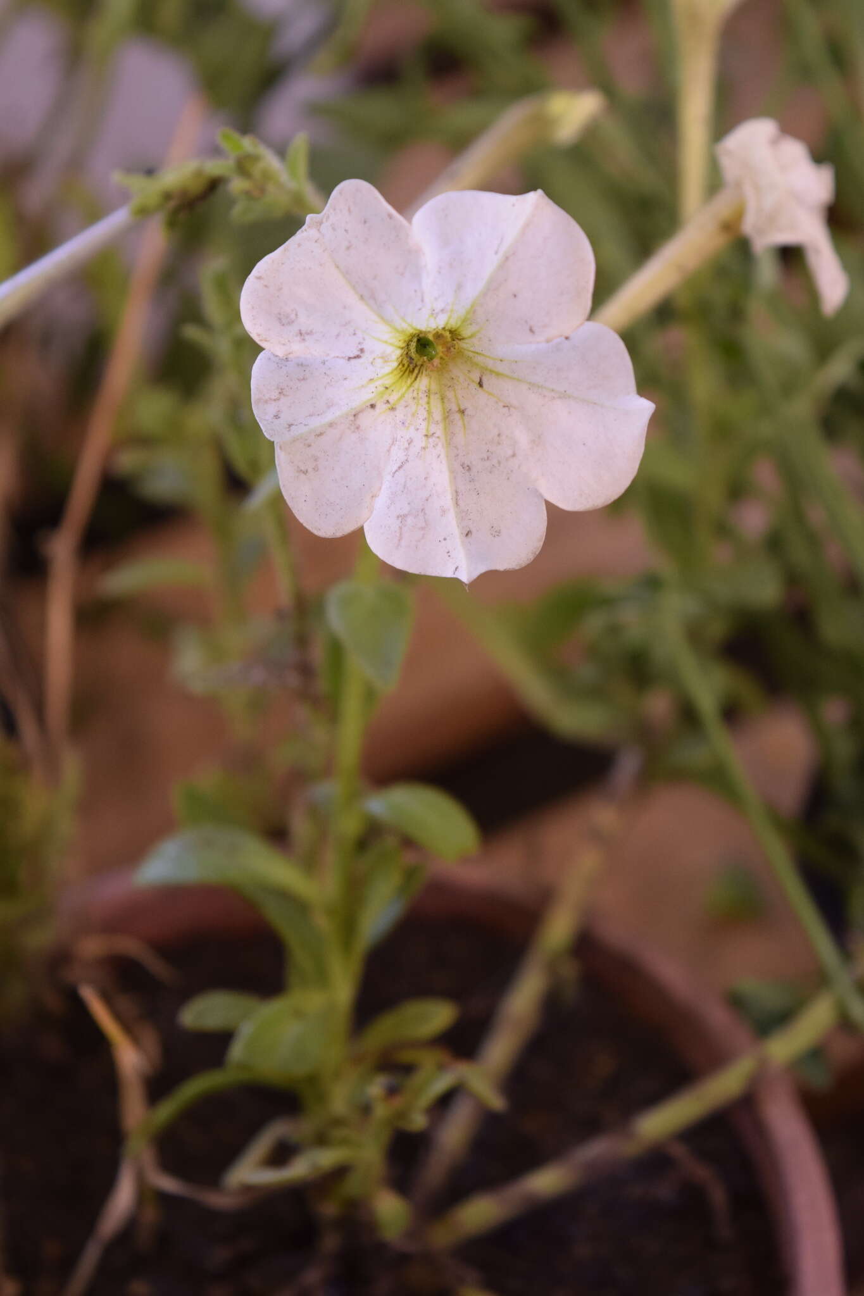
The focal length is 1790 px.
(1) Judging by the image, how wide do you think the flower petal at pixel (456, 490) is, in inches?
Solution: 1.0 in
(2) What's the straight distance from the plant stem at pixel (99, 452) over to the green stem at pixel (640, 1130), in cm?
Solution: 16.6 cm
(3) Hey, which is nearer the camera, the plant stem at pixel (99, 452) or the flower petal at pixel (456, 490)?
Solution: the flower petal
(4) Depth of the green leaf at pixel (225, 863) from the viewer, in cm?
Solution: 28.6 cm
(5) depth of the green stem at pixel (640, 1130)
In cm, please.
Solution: 31.6 cm
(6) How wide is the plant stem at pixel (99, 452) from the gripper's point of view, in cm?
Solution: 0.4 cm
